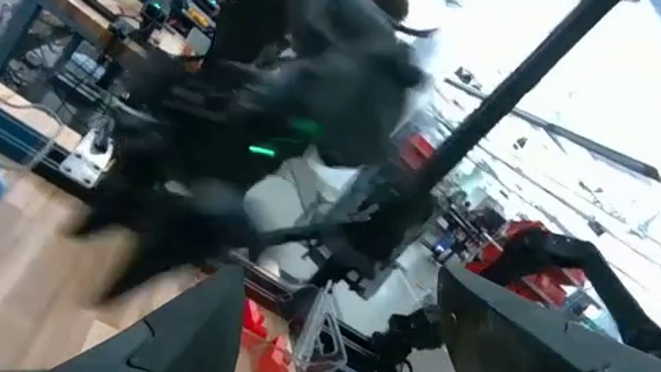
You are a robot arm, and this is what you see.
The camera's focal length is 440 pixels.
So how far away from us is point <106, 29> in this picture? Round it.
In camera coordinates, point <106, 29> has a depth of 57 in.
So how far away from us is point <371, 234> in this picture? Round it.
In camera coordinates, point <371, 234> has a depth of 29 in.
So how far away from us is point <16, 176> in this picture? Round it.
In camera coordinates, point <16, 176> has a depth of 22 in.
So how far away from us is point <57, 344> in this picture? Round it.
In camera coordinates, point <57, 344> has a depth of 16 in.
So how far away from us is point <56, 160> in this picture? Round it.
In camera coordinates, point <56, 160> has a depth of 24 in.
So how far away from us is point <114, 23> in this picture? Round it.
In camera coordinates, point <114, 23> has a depth of 60 in.
